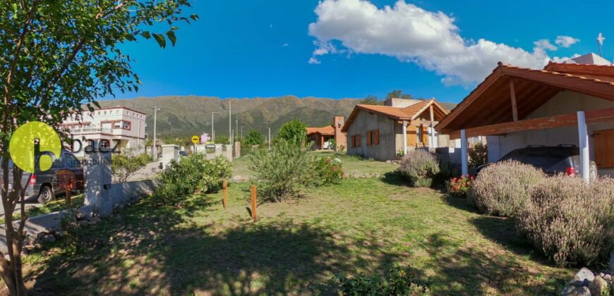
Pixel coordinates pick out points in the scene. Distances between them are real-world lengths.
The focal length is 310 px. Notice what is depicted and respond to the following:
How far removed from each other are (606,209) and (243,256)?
5.12 m

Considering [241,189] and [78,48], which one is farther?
[241,189]

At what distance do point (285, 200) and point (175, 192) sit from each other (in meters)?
3.00

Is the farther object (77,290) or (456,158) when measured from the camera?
(456,158)

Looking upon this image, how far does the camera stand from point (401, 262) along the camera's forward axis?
423 cm

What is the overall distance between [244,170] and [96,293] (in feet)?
44.4

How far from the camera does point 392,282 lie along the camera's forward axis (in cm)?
257

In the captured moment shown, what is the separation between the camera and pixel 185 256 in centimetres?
459

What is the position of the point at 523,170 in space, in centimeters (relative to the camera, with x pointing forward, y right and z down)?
(708, 492, 51)

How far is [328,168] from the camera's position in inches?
453

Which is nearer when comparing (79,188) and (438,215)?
(438,215)

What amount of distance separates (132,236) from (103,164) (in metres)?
2.26

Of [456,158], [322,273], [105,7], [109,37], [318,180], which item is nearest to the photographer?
[109,37]

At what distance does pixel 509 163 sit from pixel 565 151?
1879 mm

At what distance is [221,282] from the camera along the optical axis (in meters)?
3.74

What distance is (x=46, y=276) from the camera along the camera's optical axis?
4043 mm

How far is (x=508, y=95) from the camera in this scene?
33.3 ft

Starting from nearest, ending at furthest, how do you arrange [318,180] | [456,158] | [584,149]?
[584,149]
[318,180]
[456,158]

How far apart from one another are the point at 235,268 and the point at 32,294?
7.35 ft

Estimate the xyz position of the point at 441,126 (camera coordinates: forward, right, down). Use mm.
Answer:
(11141, 4813, -771)

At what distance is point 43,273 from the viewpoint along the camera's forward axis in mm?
4121

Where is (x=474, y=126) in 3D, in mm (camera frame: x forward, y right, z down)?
(11500, 6194, -795)

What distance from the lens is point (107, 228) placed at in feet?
20.0
